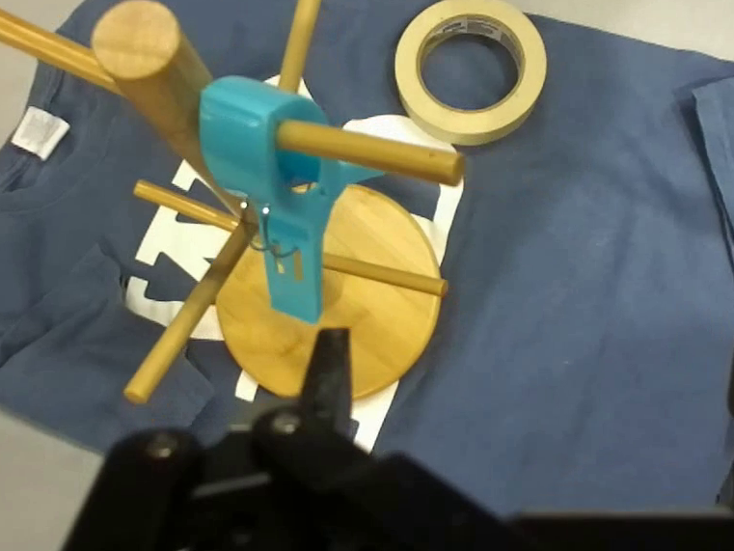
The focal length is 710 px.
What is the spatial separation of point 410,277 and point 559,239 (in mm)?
195

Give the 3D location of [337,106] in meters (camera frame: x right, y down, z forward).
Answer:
(-0.023, -0.129, 0.540)

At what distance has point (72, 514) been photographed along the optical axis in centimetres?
49.5

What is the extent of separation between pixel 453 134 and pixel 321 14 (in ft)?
0.500

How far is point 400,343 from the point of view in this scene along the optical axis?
480 millimetres

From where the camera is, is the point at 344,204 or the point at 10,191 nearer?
the point at 344,204

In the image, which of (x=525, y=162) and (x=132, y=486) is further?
(x=525, y=162)

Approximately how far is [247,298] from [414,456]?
6.21 inches

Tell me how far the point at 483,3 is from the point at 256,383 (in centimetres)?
32.5

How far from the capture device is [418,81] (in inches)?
20.41

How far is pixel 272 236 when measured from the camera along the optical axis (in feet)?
0.840

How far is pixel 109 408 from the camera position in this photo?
1.627 ft

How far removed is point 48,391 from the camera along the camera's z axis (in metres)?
0.502

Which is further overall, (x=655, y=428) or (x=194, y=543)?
(x=655, y=428)

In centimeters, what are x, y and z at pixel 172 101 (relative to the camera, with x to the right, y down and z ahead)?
(-5.5, -4.9, 20.2)

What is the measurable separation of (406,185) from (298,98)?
1.048ft

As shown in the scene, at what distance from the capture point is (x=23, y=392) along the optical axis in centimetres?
50.5

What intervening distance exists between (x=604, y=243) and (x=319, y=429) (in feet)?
1.407

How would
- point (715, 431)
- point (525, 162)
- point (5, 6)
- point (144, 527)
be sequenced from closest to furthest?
1. point (144, 527)
2. point (715, 431)
3. point (525, 162)
4. point (5, 6)

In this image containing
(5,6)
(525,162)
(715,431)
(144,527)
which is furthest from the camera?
(5,6)

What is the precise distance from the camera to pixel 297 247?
0.258 m

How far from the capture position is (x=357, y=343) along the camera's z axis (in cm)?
48.3

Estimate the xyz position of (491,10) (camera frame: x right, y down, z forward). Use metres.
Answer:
(0.093, -0.199, 0.522)
